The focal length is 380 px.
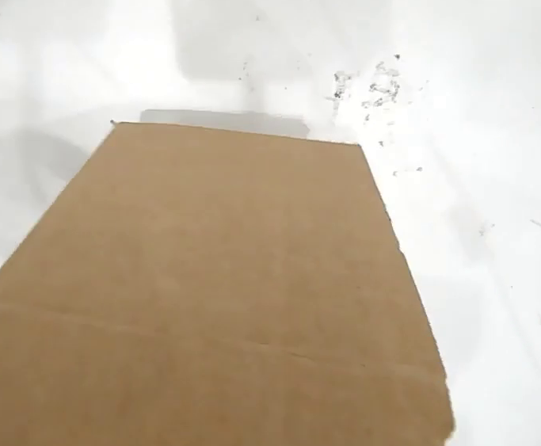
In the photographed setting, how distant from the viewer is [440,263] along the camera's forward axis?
0.182 meters

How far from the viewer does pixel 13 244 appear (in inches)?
6.26

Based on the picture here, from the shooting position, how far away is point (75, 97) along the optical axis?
5.36 inches

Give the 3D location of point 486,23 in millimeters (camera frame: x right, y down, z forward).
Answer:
(73, -68, 143)

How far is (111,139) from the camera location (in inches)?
4.60

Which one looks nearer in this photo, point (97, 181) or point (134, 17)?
point (97, 181)

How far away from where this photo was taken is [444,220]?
0.173m

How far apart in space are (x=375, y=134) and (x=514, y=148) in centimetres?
5.6

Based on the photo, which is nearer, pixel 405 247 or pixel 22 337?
pixel 22 337

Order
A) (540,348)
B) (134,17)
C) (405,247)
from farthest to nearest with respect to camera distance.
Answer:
(540,348)
(405,247)
(134,17)

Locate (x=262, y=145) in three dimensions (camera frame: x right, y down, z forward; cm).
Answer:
(-0.5, -2.5, 12.9)

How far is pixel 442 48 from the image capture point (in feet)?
0.477

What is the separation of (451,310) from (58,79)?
20.0cm

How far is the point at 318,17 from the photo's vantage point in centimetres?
13.6

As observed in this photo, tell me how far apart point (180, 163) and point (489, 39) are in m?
0.119

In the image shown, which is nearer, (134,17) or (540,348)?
(134,17)

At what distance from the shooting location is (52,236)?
0.248ft

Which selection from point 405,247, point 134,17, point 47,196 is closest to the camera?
point 134,17

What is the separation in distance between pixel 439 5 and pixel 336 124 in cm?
5.2

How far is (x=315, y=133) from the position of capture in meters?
0.153

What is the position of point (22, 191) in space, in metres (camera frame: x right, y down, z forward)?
(-0.110, -0.013, 0.149)

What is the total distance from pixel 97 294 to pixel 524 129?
6.56 inches
